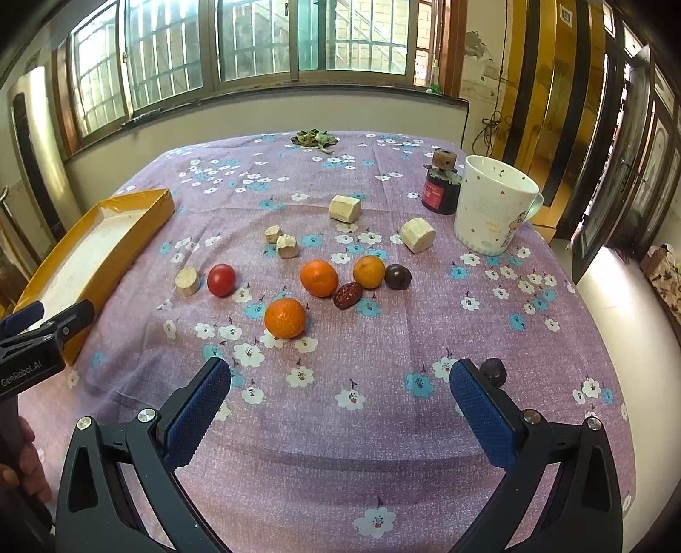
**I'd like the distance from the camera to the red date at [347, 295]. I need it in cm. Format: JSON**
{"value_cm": 23.6}

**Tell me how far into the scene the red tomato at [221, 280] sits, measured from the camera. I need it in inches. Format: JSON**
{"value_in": 9.3}

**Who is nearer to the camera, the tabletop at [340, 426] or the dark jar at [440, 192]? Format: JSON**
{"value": "tabletop"}

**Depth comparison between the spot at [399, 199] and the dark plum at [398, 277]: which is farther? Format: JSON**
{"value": "spot at [399, 199]"}

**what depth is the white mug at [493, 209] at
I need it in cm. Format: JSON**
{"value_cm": 24.7}

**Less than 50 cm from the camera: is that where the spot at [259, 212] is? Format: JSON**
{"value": true}

